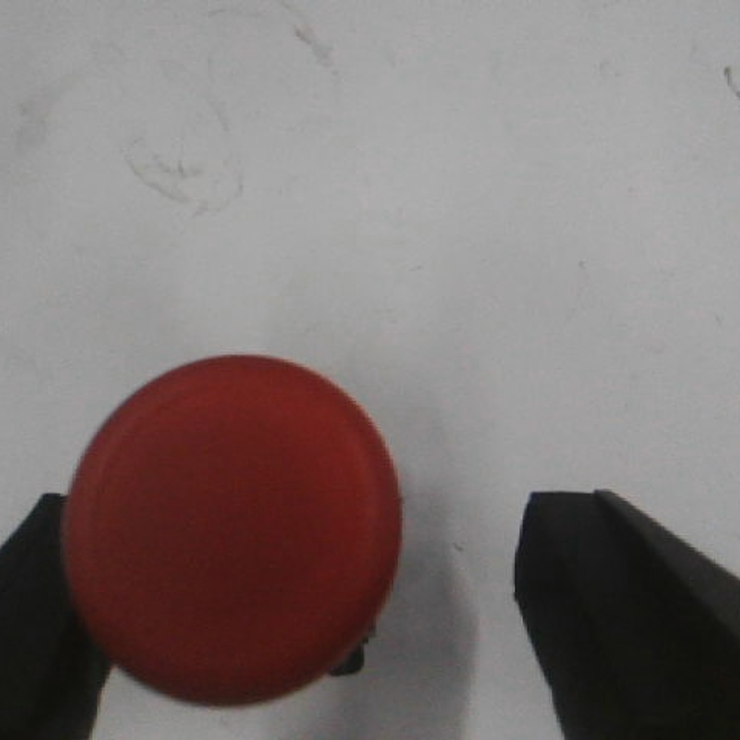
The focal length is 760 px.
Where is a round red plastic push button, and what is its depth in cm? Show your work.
Pixel: (233, 507)
Edges: (232, 356), (232, 703)
Size in pixels = 703 - 356 = 347 px
Actual size ≈ 3.8 cm
Distance = focal length × actual size / size in pixels = 760 × 3.8 / 347 = 8.3 cm
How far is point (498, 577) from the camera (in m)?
0.154
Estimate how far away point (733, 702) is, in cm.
7.2
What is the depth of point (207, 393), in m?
0.087
